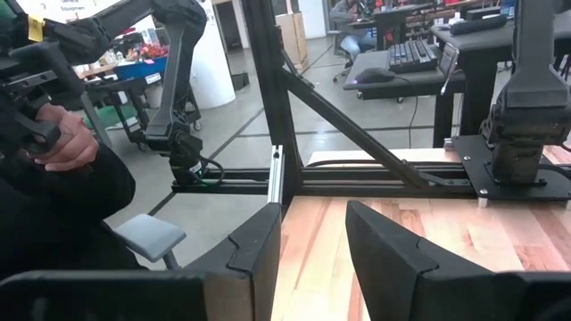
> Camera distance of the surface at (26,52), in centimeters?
about 28.7cm
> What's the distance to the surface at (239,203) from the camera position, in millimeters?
about 2104mm
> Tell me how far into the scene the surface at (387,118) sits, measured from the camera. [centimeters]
about 303.5cm
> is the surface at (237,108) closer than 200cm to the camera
no
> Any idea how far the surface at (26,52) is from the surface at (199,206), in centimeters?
about 196.4cm
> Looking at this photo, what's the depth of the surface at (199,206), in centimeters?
about 216.0cm
